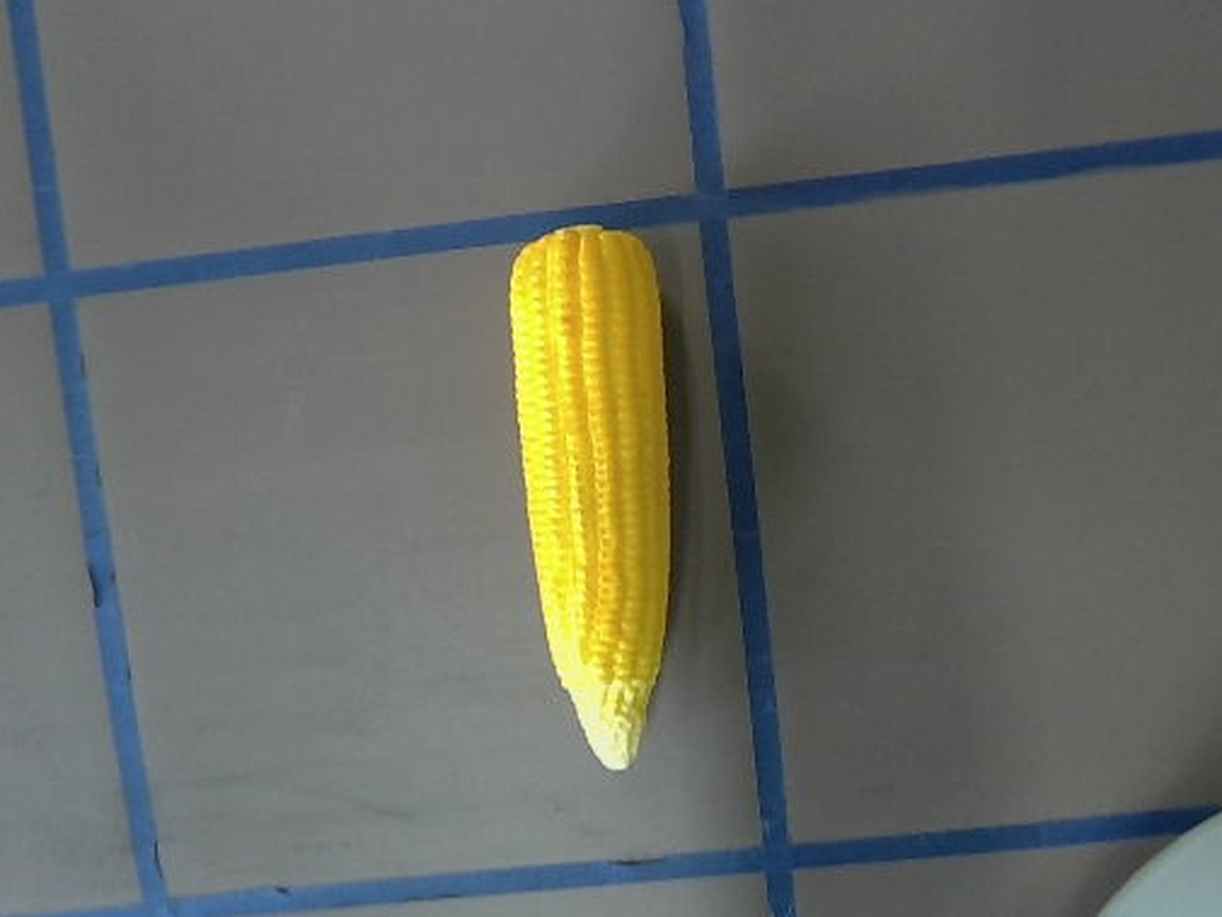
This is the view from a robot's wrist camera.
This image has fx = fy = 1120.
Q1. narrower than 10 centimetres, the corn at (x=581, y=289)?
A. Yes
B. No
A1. A. Yes

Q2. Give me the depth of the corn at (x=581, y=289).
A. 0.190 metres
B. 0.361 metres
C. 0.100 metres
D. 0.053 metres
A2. B. 0.361 metres

